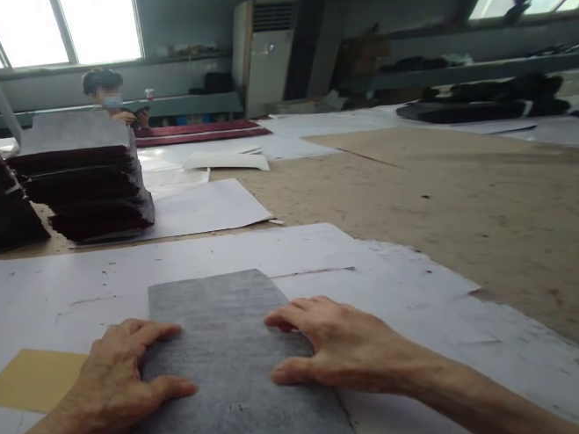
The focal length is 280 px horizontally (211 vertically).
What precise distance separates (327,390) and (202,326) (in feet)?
0.412

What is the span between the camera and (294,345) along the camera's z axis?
0.272 m

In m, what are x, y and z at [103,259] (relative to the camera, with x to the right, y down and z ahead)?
(-0.285, 0.086, 0.383)

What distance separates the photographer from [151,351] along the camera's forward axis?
0.756ft

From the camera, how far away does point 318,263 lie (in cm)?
43.0

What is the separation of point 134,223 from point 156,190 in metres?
0.264

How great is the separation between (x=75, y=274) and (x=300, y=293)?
319mm

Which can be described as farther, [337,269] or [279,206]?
[279,206]

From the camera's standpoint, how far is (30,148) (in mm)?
337

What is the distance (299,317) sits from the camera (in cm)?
24.7

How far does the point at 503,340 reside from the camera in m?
0.344

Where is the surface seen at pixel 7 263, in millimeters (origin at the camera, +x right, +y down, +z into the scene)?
(-448, 94, 330)

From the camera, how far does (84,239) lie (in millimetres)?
418

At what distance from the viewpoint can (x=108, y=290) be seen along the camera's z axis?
31.5 cm

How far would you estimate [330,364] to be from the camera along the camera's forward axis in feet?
0.690

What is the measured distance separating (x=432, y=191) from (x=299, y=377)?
1.950ft

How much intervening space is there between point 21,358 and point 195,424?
20.0 cm

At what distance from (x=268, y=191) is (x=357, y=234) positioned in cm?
25.4

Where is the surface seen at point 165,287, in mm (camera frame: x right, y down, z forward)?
(-152, 121, 335)
